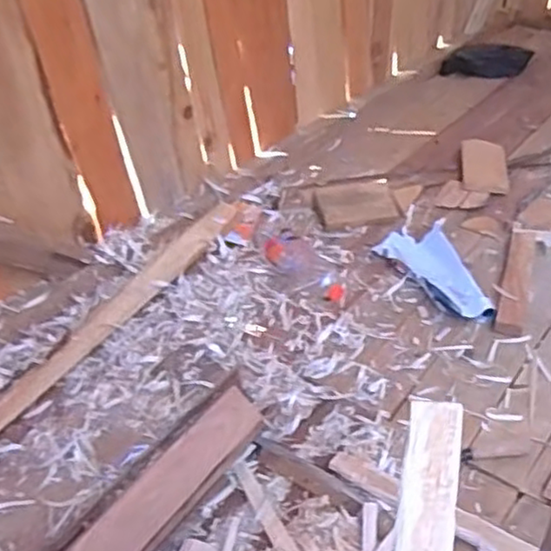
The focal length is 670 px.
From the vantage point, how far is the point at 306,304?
114.3 centimetres

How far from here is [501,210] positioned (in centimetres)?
133.2

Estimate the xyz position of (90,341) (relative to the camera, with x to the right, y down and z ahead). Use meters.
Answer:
(-0.256, 0.102, 1.037)

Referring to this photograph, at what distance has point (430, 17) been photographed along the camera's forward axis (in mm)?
1876

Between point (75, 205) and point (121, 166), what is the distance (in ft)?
0.348

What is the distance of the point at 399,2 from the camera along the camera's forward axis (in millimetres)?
1726

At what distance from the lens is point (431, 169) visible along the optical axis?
4.823 ft

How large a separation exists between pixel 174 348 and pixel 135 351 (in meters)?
0.055

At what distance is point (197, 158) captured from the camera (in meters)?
1.335

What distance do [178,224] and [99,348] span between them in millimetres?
306

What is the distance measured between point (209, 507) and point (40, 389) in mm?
297

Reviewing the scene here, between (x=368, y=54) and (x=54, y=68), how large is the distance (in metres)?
0.849

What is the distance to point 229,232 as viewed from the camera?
4.184ft

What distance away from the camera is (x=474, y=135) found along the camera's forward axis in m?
1.572

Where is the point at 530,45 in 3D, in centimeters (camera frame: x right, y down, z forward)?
(80.2, -71.4, 209.4)

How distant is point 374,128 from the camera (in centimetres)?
161.3

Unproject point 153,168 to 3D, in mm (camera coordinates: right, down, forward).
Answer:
(-197, -176, 1266)
